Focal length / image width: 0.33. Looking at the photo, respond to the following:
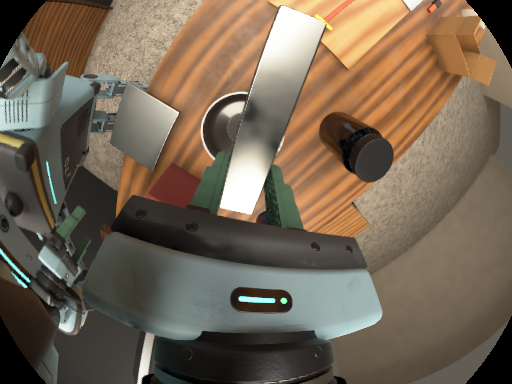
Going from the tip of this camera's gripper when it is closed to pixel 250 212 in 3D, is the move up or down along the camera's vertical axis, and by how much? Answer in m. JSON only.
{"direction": "down", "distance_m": 0.042}

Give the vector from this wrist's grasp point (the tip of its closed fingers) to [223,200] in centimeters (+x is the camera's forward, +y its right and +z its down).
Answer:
(0.7, -2.3, 3.0)

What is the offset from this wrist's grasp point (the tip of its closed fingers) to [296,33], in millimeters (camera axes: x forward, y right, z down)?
(-76, 34, -82)

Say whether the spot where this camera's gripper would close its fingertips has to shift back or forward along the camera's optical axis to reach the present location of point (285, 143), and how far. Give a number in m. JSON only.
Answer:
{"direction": "forward", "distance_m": 0.260}

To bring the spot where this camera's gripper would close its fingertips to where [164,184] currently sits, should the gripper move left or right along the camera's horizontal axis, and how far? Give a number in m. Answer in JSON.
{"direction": "left", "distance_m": 0.209}

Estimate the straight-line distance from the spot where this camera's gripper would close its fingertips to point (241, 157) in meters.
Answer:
0.020

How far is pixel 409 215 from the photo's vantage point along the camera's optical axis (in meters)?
1.966

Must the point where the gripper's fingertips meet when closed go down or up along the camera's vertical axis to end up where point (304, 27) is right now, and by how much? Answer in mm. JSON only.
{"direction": "up", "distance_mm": 86}

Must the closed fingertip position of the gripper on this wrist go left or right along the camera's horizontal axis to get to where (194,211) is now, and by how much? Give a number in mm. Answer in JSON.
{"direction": "left", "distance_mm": 16}

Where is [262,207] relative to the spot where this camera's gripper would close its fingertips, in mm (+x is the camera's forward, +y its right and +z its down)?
(384, 28, 70)

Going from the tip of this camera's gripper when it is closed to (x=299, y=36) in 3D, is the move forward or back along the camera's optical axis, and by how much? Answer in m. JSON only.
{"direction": "back", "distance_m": 0.074}

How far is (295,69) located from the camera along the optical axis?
3.61 inches

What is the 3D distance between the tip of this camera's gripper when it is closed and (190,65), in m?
0.328

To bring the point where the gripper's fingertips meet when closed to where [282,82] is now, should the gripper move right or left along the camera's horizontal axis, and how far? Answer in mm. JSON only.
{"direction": "right", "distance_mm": 25}

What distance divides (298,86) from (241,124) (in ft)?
0.161

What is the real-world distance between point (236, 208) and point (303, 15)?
0.172 m

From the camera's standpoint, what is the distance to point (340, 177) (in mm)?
468

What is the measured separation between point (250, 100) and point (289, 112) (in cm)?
2.9

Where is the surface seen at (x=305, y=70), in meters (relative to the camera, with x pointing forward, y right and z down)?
(0.092, 0.033, -0.082)

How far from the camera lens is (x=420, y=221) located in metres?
2.089
